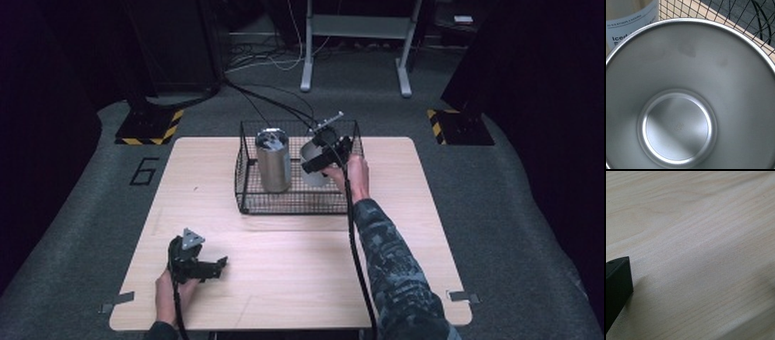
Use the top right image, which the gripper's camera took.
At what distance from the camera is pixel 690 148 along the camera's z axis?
109 mm

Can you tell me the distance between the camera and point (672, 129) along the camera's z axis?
113 millimetres

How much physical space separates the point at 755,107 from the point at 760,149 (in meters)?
0.020

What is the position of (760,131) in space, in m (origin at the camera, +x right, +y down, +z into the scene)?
(0.033, 0.022, 0.085)

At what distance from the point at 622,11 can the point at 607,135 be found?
8.5 cm

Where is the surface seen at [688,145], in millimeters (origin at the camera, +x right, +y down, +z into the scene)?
(-1, 40, 110)

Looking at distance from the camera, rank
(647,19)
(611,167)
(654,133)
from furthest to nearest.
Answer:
(647,19) > (654,133) > (611,167)

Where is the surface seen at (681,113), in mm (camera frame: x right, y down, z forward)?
(-6, 20, 118)

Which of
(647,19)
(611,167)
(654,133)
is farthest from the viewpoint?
(647,19)

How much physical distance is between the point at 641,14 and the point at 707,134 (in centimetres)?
10.0

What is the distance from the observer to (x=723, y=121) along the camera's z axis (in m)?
0.105

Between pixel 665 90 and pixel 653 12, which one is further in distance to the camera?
pixel 653 12

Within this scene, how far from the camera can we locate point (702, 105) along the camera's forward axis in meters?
0.120

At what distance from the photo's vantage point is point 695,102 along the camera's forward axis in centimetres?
12.1

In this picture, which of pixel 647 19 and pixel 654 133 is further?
pixel 647 19

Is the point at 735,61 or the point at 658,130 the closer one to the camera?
the point at 735,61

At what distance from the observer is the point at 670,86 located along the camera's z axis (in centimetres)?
11.6

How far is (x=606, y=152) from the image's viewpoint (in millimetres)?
65

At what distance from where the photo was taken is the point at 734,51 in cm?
8.7

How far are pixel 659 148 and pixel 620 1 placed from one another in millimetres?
99

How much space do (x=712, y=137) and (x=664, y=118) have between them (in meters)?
0.034

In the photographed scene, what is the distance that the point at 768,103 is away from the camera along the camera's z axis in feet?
0.277
